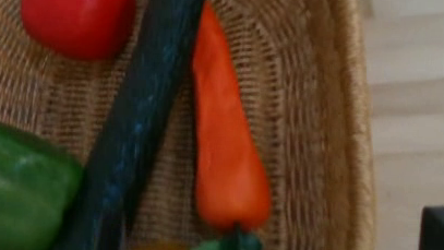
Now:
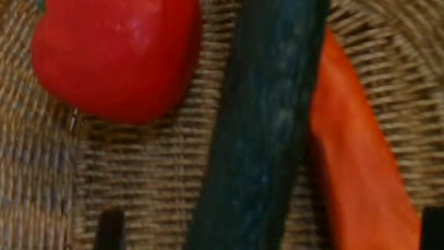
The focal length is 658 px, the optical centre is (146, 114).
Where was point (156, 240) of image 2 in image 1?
[88, 141]
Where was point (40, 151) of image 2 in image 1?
[18, 81]
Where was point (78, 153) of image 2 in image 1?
[44, 85]
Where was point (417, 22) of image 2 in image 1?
[271, 15]
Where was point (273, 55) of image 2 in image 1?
[169, 11]
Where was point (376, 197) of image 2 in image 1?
[223, 105]
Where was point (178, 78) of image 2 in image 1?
[114, 30]
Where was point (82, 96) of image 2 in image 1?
[50, 32]
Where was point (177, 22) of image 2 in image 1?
out of view
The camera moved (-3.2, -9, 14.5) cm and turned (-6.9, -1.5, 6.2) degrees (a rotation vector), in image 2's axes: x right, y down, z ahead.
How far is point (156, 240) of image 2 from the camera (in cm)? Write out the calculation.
Match in image 1: (88, 141)
Lens distortion: small
With the camera's turn undone = (88, 141) rotated by (6.9, 1.5, -6.2) degrees = (104, 67)
Shift in y = 67 − 240 = -173 px
Pixels from centre = 67 − 114 = -47 px
Depth = (focal length × move down − pixels from centre × move ahead) ÷ shift = (658 × (-9) − (-47) × 14.5) ÷ (-173) = (-5922 − (-681.5)) ÷ (-173) = -5240.5 ÷ (-173) = 30.3 cm
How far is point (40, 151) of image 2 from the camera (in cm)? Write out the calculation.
Match in image 1: (18, 81)
Lens distortion: small
With the camera's turn undone = (18, 81) rotated by (6.9, 1.5, -6.2) degrees = (27, 14)
Shift in y = 14 − 151 = -137 px
Pixels from centre = 14 − 114 = -100 px
Depth = (focal length × move down − pixels from centre × move ahead) ÷ shift = (658 × (-9) − (-100) × 14.5) ÷ (-137) = (-5922 − (-1450)) ÷ (-137) = -4472 ÷ (-137) = 32.6 cm
